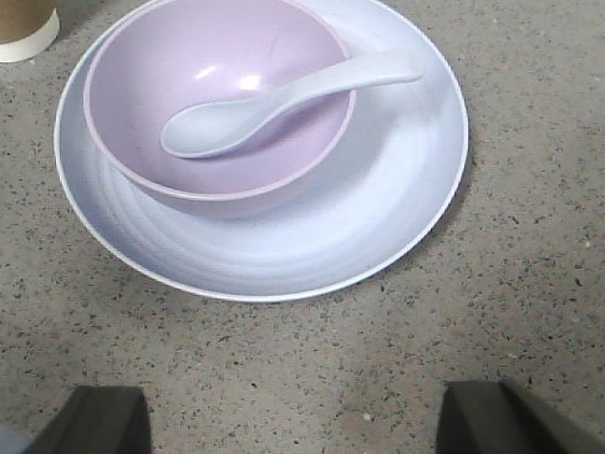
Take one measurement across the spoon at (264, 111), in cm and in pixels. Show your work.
Real size ≈ 15.4 cm
Edge pixels: (160, 143), (425, 64)
Size in the image = √((425 - 160)² + (143 - 64)²) = 277 px
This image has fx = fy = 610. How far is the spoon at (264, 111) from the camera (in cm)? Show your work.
Depth = focal length × real size / size in the image = 610 × 15.4 / 277 = 33.9 cm
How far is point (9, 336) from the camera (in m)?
0.314
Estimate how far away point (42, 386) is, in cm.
30.2
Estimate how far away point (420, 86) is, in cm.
36.5
